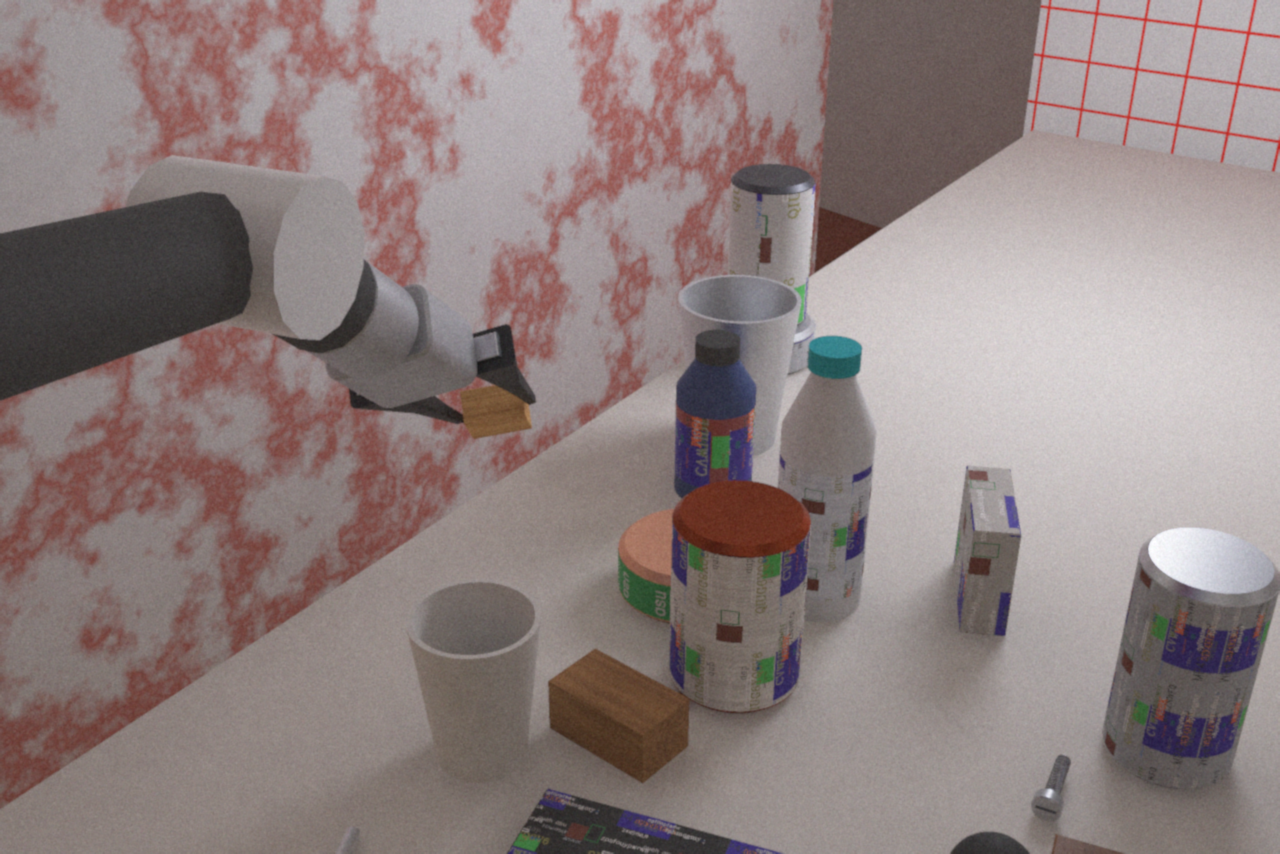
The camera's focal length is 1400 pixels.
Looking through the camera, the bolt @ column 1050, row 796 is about 69.5 centimeters away.
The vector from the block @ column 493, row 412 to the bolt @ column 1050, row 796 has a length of 39.2 centimeters.
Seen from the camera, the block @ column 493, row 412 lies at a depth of 87.0 centimeters.
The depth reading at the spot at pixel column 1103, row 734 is 74.8 centimeters.
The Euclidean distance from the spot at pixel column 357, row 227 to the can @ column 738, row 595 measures 26.8 centimeters.
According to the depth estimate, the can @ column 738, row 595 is 73.0 centimeters from the camera.
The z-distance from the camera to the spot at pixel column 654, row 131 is 159.0 centimeters.
